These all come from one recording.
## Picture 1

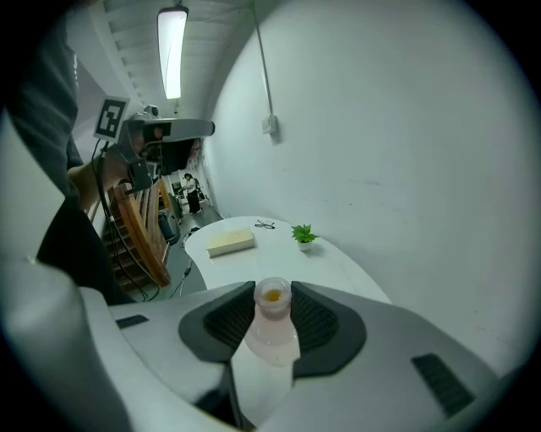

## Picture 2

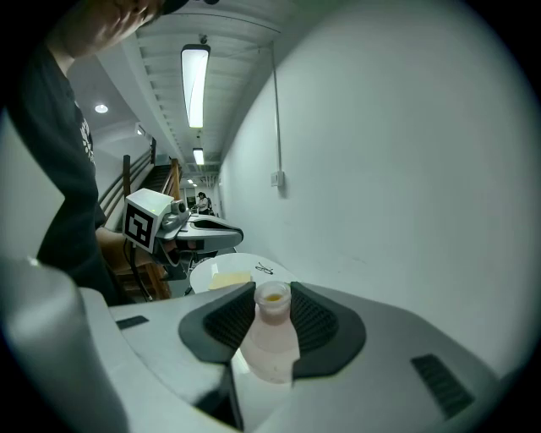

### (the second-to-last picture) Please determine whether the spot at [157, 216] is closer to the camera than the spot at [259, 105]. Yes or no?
no

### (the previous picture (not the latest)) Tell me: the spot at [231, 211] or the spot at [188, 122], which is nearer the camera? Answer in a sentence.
Of the spot at [231, 211] and the spot at [188, 122], the camera is closer to the spot at [188, 122].

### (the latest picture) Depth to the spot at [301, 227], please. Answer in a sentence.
The distance from the camera to the spot at [301, 227] comes out to 25.5 inches.

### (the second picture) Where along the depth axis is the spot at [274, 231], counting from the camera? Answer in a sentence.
From the lens, the spot at [274, 231] is about 36.4 inches away.

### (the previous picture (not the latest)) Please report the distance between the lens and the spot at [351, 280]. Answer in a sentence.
From the lens, the spot at [351, 280] is about 13.4 inches away.

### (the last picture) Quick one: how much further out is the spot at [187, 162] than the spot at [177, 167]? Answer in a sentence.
With the spot at [177, 167] set to zero depth, the spot at [187, 162] sits at 30.2 inches.

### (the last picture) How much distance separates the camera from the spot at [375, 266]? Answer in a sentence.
The depth of the spot at [375, 266] is 12.7 inches.

